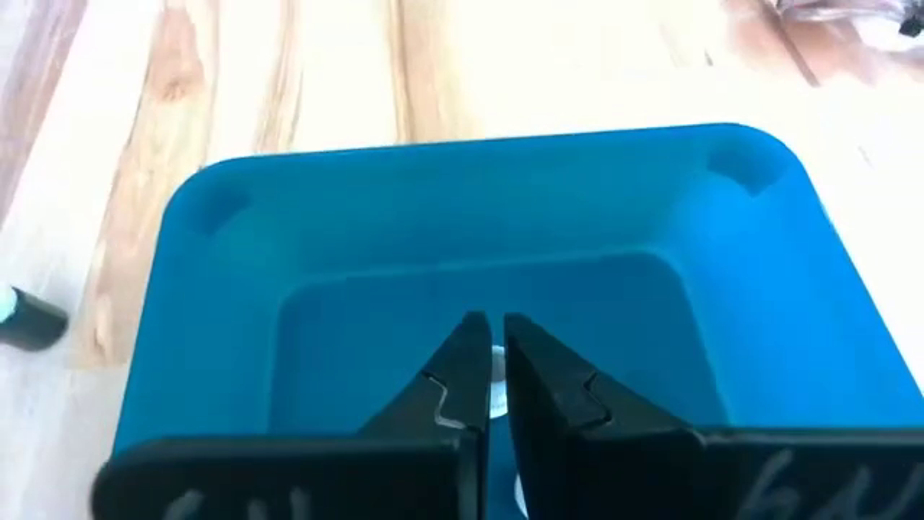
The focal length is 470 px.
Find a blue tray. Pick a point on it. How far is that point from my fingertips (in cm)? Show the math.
Where the fingertips would meet: pixel (505, 339), depth ~ 10.9 cm
Blue tray: pixel (643, 236), depth ~ 19.2 cm
Forward = object depth - fingertip depth = 19.2 - 10.9 = 8.3 cm
Right of the fingertips ~ 6.5 cm
Down from the fingertips ~ -2.8 cm
Distance = sqrt(forward**2 + right**2 + down**2) = sqrt(8.3**2 + 6.5**2 + (-2.8)**2) = 10.9 cm
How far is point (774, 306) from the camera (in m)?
0.145
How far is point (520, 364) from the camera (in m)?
0.084
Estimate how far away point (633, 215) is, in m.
0.183
